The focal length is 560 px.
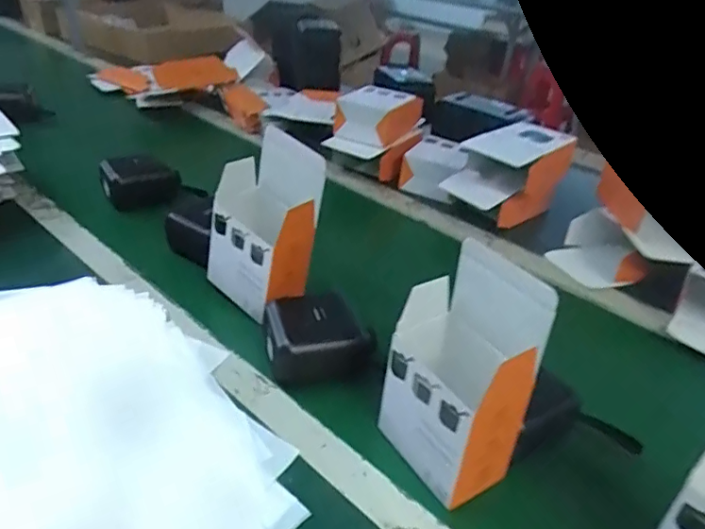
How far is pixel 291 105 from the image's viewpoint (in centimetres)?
113.9

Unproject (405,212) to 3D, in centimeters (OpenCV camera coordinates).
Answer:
(8.3, -8.3, 88.5)

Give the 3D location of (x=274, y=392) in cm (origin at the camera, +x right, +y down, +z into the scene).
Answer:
(-7.4, 12.1, 53.0)

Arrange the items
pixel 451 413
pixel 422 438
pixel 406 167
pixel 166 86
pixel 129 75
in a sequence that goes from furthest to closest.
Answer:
pixel 129 75
pixel 166 86
pixel 406 167
pixel 422 438
pixel 451 413

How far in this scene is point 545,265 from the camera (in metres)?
0.768

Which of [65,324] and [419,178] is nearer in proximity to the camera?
[65,324]

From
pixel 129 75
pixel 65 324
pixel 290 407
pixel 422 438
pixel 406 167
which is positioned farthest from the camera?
pixel 129 75

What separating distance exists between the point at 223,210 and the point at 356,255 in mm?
350

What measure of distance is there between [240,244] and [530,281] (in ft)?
1.027

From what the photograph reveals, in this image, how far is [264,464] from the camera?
0.453m

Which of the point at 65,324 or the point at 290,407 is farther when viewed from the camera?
the point at 65,324

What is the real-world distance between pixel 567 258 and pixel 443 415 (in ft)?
1.567

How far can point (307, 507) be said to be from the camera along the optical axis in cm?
42.7

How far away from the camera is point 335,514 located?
424 mm

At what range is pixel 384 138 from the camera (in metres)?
0.928

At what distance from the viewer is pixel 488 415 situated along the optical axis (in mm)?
400

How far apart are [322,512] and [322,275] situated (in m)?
0.522

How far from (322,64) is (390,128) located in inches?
15.87

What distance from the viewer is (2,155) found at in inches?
28.64

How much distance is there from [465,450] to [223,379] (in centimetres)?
23.9

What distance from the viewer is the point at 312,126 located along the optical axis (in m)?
1.082

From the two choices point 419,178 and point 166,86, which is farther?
point 166,86

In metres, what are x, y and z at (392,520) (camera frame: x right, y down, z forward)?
(0.030, 0.193, 0.424)
